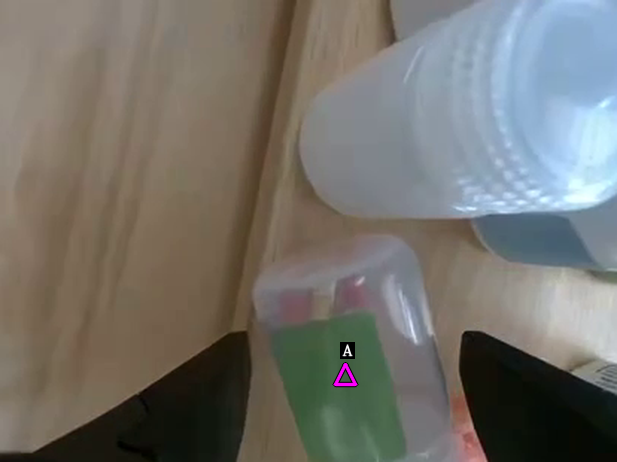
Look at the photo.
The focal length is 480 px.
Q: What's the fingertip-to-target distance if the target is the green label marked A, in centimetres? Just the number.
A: 1.6
